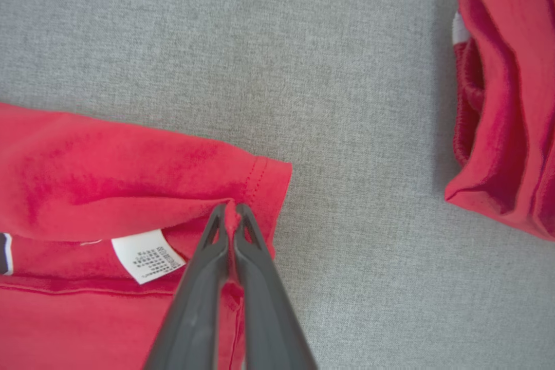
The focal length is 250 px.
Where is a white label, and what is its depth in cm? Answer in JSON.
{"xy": [147, 261], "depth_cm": 12.4}
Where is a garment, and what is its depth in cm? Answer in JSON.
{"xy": [66, 169], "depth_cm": 11.8}
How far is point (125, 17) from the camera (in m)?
0.13
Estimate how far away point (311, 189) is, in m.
0.14
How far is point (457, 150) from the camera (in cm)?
13.1
